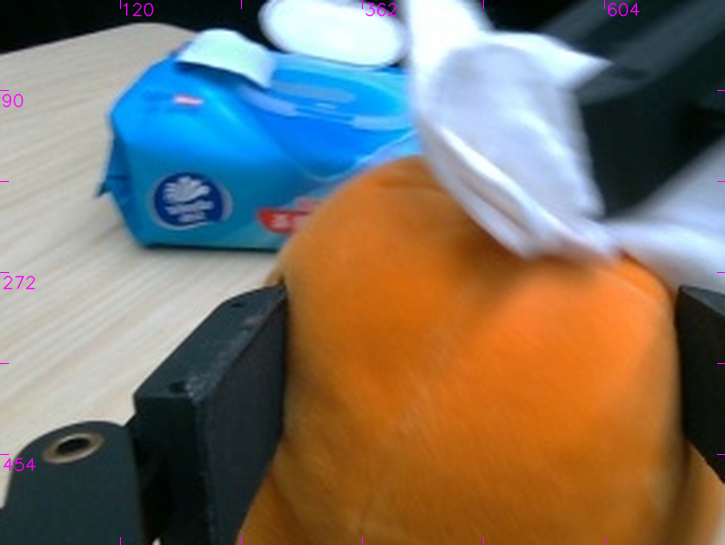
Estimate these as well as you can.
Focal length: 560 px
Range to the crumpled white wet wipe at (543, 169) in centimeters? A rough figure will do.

Roughly 8 centimeters.

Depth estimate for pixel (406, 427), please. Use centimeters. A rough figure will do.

Roughly 8 centimeters.

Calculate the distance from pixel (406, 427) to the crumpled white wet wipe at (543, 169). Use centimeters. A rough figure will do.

Roughly 4 centimeters.

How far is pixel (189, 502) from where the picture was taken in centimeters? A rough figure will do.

Roughly 7 centimeters.

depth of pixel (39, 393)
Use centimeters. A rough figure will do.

Roughly 22 centimeters.

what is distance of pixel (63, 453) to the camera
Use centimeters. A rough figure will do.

Roughly 7 centimeters.

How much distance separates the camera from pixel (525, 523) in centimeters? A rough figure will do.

Roughly 7 centimeters.

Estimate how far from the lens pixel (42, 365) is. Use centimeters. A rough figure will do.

Roughly 23 centimeters.

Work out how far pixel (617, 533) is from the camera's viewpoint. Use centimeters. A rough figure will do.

Roughly 7 centimeters.

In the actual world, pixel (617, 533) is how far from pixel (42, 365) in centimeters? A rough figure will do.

Roughly 23 centimeters.

